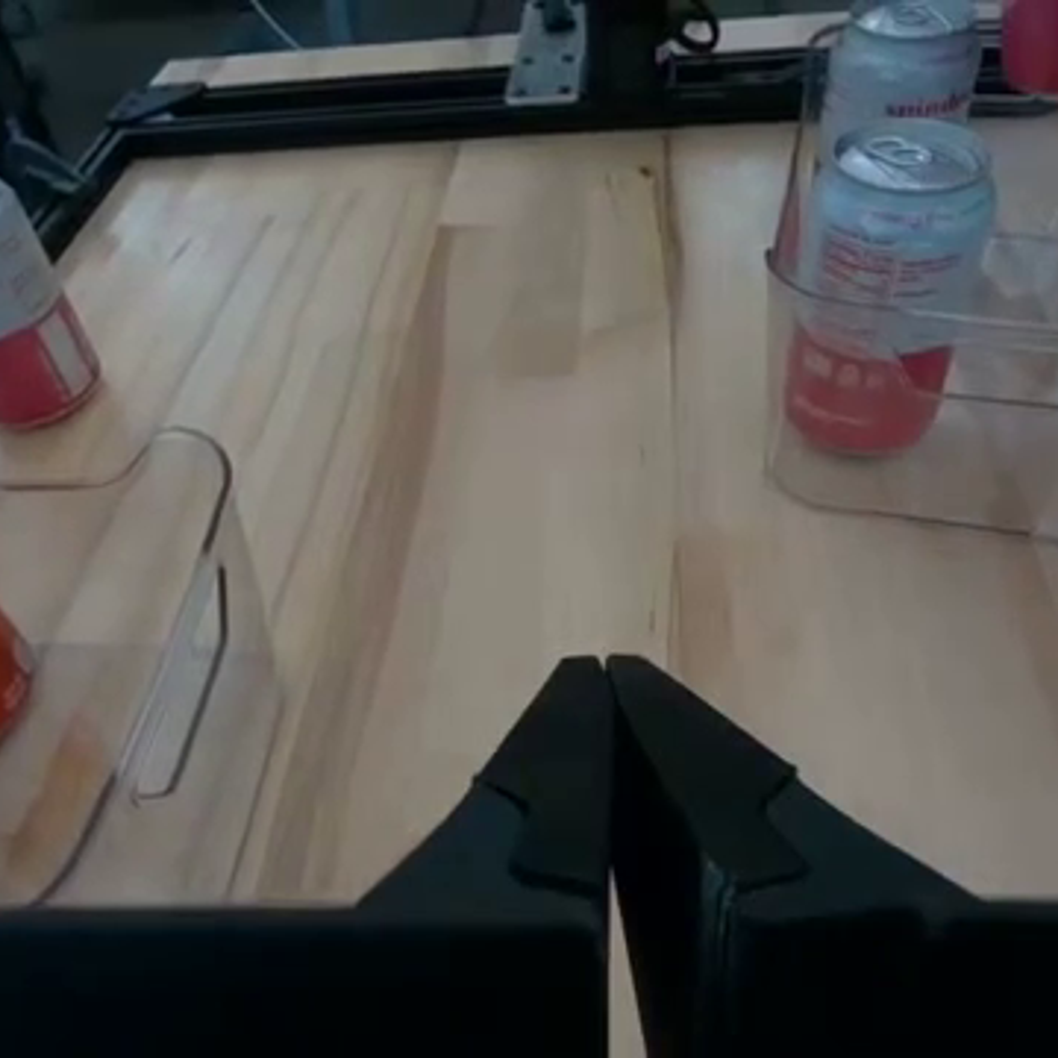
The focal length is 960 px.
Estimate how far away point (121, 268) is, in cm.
59.6
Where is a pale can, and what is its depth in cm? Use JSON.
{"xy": [903, 57], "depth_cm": 40.4}
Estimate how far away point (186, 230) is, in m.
0.620
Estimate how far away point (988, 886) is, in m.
0.291
